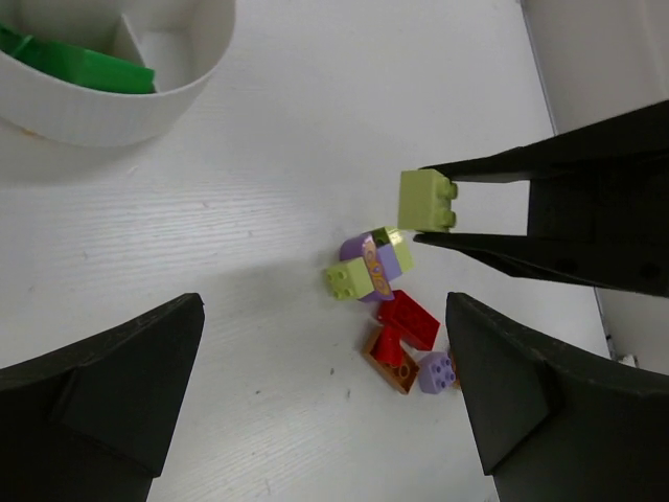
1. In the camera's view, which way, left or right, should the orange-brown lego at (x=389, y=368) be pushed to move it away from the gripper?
right
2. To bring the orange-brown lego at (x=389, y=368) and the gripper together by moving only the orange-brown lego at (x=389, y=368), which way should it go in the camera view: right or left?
left
